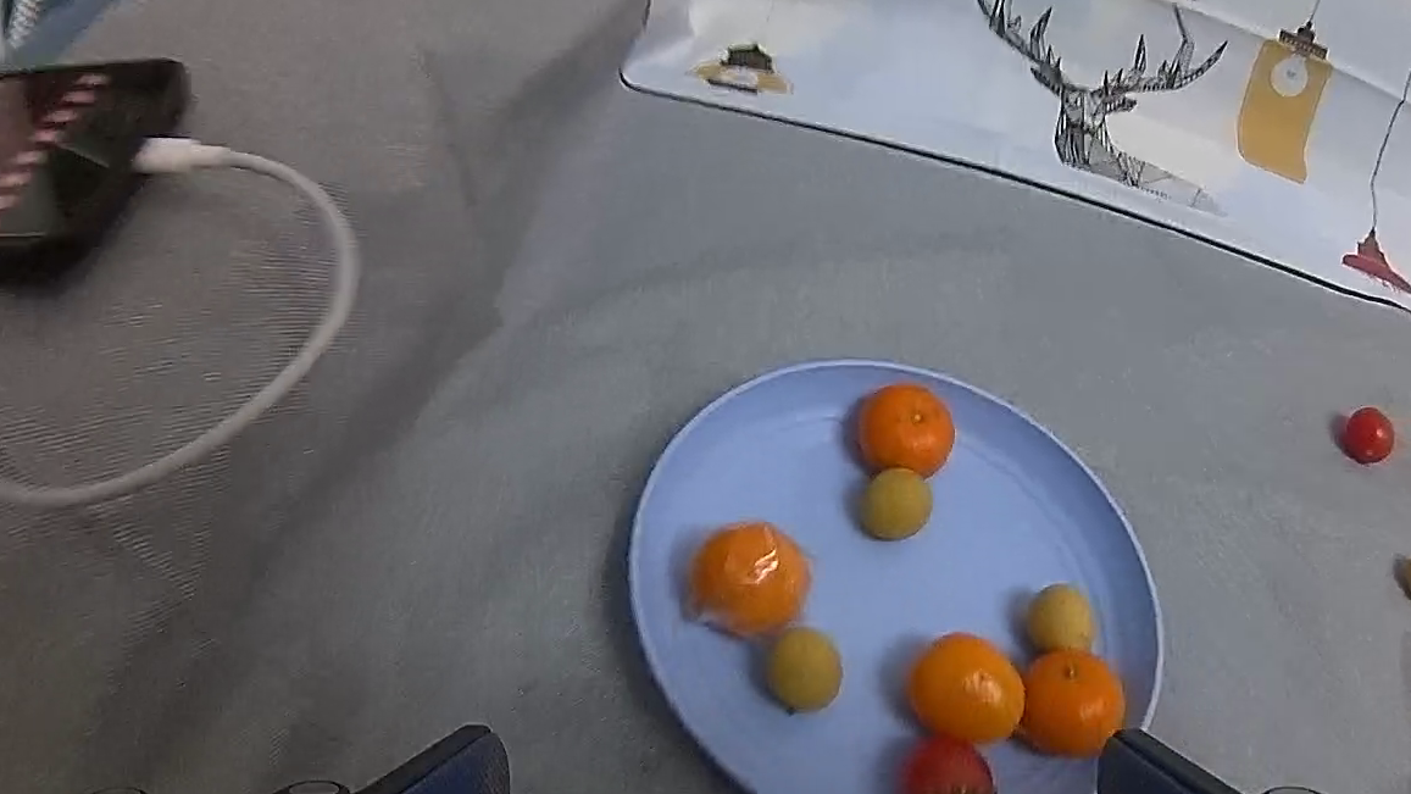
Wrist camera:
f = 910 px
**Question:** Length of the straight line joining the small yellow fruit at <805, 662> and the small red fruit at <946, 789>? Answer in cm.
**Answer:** Approximately 6.1 cm.

